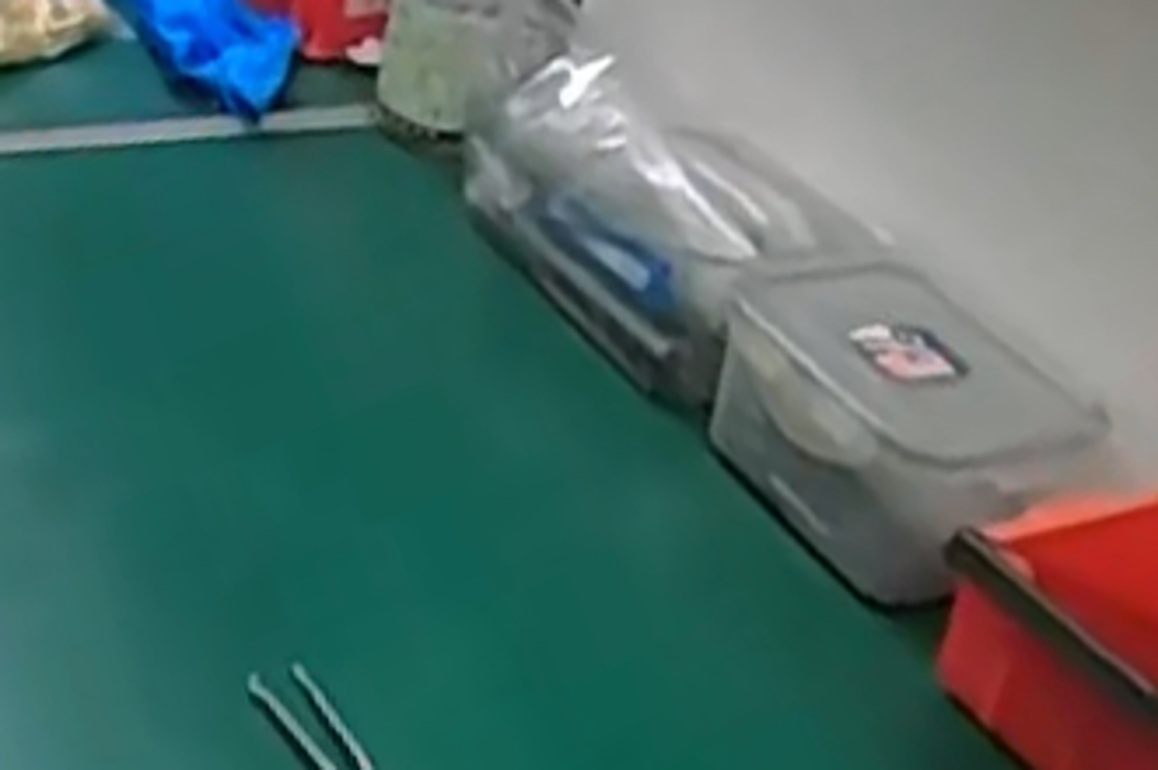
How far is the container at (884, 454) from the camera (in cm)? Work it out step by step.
Edge pixels: (744, 280), (1001, 519)
True size ≈ 12.1 cm
Apparent size = √((1001 − 744)² + (519 − 280)²) = 351 px
Focal length ≈ 2100 px
Distance = focal length × true size / apparent size = 2100 × 12.1 / 351 = 72.4 cm
